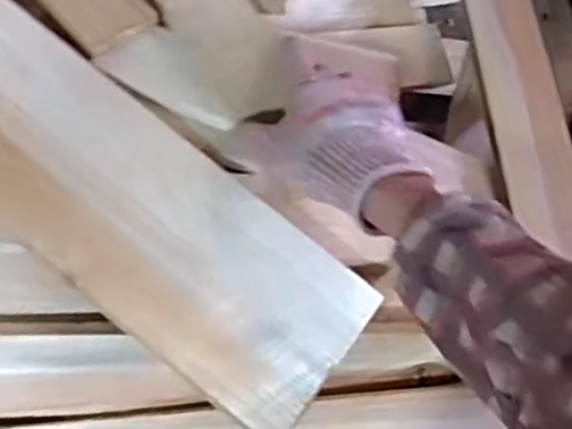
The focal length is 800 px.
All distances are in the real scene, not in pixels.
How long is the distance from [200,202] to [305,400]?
15.4 centimetres

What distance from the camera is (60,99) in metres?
0.583

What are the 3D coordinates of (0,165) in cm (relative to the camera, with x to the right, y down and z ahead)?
(-19.6, -3.5, 55.3)

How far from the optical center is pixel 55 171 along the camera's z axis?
56.0 centimetres

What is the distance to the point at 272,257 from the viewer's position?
56.6 centimetres

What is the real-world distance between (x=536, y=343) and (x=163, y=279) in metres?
0.249

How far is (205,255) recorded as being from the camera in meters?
0.556

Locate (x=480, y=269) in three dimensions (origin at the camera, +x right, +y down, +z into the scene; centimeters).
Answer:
(10.8, 3.0, 44.2)

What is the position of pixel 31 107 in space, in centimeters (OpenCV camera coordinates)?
(-18.3, -7.8, 57.5)

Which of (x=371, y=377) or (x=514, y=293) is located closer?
(x=514, y=293)

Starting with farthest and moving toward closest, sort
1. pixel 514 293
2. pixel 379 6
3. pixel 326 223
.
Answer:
1. pixel 379 6
2. pixel 326 223
3. pixel 514 293

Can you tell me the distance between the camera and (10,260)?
0.550 meters

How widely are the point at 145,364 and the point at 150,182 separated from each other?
126 mm

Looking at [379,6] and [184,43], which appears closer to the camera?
[184,43]

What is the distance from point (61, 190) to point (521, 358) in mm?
322

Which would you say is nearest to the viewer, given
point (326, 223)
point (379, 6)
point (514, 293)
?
point (514, 293)

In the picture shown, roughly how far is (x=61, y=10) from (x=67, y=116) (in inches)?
3.47

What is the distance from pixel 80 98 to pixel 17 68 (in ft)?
0.160

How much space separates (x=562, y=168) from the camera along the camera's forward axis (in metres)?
0.647

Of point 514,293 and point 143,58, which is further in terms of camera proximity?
point 143,58

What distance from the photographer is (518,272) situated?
43.5cm

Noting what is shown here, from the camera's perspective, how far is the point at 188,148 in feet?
1.933

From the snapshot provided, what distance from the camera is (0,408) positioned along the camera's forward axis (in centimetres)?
56.9
